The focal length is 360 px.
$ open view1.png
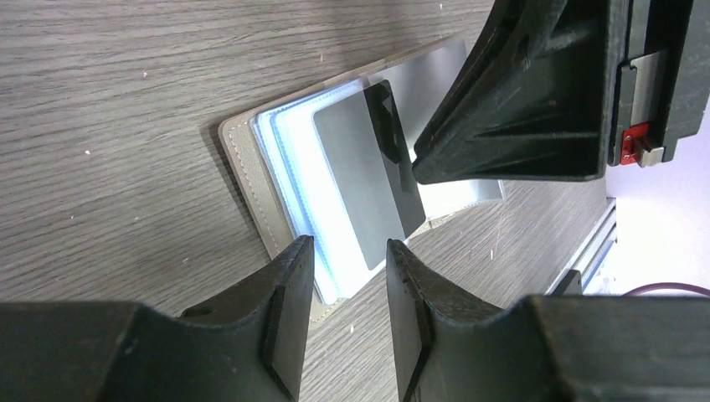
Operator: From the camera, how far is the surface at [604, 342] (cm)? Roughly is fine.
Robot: 3 centimetres
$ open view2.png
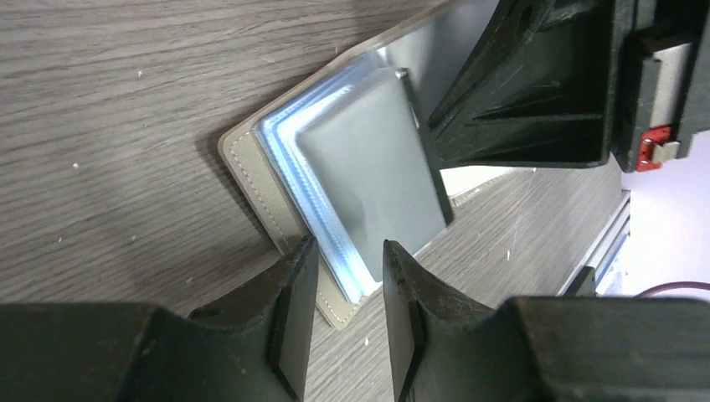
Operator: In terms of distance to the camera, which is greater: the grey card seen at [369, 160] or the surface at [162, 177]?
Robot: The grey card seen at [369, 160]
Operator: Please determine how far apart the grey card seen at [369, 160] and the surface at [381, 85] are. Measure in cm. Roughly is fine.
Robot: 3 centimetres
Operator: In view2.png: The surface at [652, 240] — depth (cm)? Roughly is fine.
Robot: 56 centimetres
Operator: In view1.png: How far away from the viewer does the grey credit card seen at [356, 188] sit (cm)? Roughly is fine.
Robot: 18 centimetres
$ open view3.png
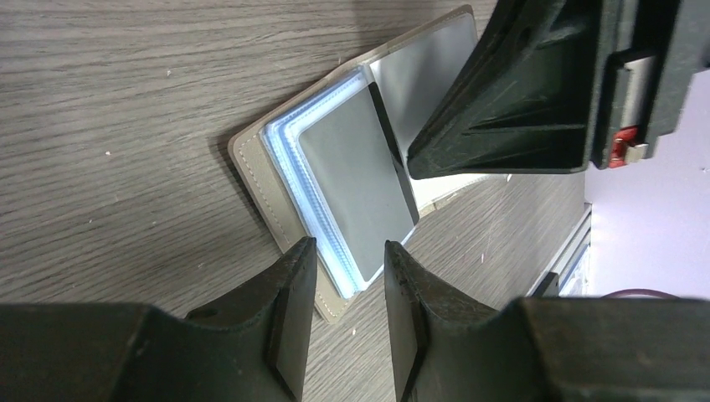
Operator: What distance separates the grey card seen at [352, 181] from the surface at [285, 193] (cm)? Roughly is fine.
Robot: 3 centimetres
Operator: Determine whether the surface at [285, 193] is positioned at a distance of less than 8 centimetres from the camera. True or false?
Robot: False
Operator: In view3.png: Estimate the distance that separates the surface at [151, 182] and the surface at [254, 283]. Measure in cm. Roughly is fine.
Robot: 6 centimetres
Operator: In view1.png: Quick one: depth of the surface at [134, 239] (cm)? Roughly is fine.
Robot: 13 centimetres
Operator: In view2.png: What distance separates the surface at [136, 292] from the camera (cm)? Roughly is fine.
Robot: 11 centimetres
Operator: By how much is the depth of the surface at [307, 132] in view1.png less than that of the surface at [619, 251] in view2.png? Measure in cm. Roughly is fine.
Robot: 37 centimetres
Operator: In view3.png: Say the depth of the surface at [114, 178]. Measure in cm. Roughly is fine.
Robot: 11 centimetres
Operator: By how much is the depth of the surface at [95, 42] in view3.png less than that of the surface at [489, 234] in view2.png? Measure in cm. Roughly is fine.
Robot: 16 centimetres
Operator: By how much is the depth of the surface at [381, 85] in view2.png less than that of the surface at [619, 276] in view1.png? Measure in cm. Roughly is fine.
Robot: 45 centimetres
